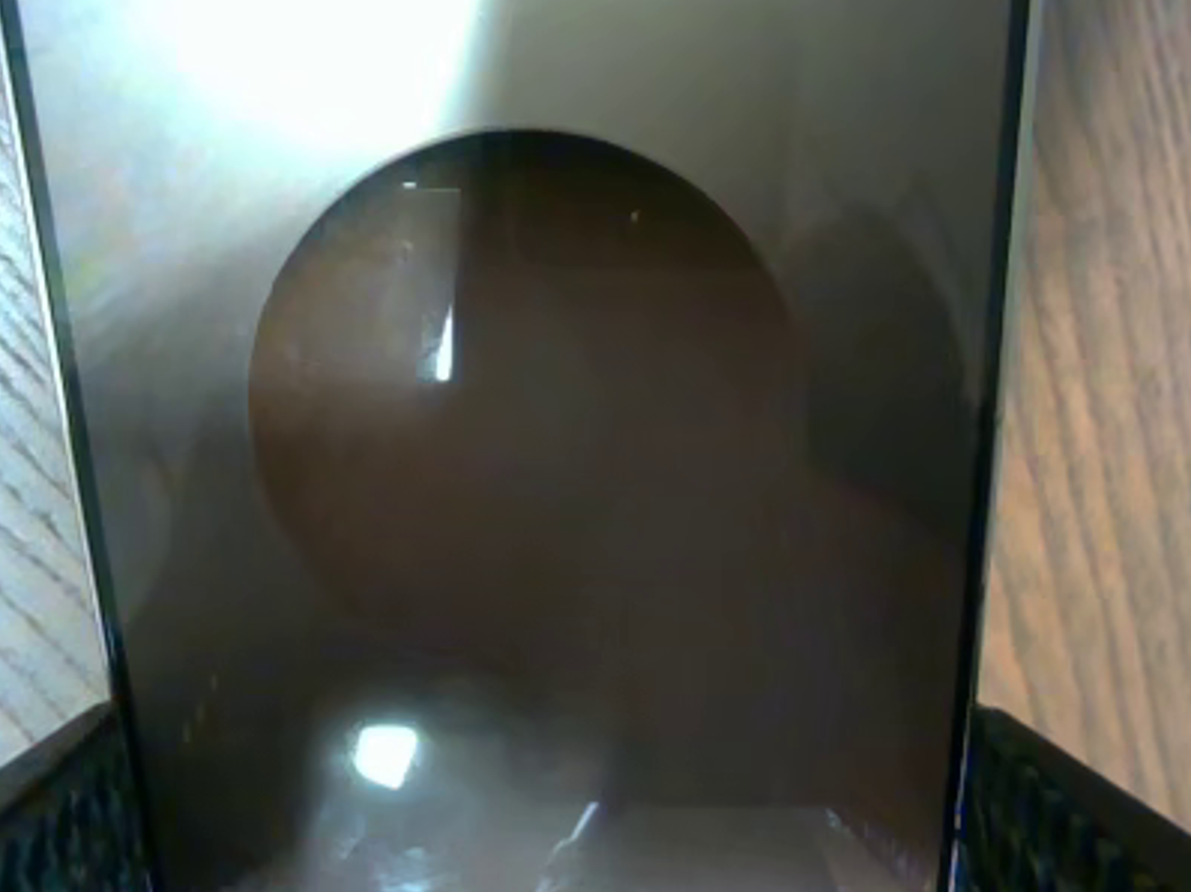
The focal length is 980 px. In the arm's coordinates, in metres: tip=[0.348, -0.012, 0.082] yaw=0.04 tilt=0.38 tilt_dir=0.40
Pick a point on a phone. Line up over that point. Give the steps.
Phone: at (522, 160)
Going straight down, the gripper lands at: (558, 764)
Gap right in the image ≈ -0.002 m
Gap up in the image ≈ 0.057 m
Image right, in the arm's axes = (cos(yaw), sin(yaw)) = (cos(0.04), sin(0.04)) = (0.999, 0.040)
Image up, in the arm's axes = (-sin(yaw), cos(yaw)) = (-0.040, 0.999)
Move = gap right × image right + gap up × image up = -0.002 × (0.999, 0.040) + 0.057 × (-0.040, 0.999) = (-0.004, 0.057) m
Target = tip + move = (0.348, -0.012) + (-0.004, 0.057) = (0.344, 0.045) m
Distance to move = √((-0.004)² + 0.057²) = 0.057 m
Lined up to begin with (within 0.02 m)? 0.057 ≥ 0.02, so no
